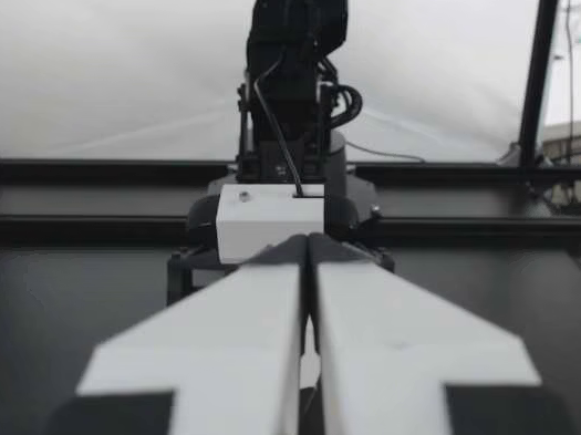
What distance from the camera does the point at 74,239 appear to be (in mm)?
741

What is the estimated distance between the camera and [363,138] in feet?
3.115

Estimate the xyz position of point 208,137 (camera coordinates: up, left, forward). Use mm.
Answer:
(106, 109, 947)

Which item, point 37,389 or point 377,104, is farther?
point 377,104

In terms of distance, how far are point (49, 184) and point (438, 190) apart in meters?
0.477

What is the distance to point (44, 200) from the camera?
83.5 centimetres

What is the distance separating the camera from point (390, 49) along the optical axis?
0.896m

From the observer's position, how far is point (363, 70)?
2.983 feet

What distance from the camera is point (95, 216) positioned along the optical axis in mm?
753

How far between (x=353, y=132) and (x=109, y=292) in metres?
0.428

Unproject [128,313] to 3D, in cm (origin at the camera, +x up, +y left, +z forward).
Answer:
(-8.4, 14.0, 62.1)

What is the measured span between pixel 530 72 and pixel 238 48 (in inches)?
14.59

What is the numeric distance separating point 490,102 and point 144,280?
20.34 inches

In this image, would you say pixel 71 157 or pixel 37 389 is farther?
pixel 71 157

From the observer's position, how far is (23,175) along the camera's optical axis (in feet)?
2.955

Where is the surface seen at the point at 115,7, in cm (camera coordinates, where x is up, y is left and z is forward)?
(25.8, 21.4, 87.3)

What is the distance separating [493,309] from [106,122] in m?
0.565

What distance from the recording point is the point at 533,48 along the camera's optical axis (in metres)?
0.867

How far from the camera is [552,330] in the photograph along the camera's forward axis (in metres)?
0.593

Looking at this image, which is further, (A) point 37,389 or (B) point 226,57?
(B) point 226,57

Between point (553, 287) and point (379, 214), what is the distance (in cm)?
19.2
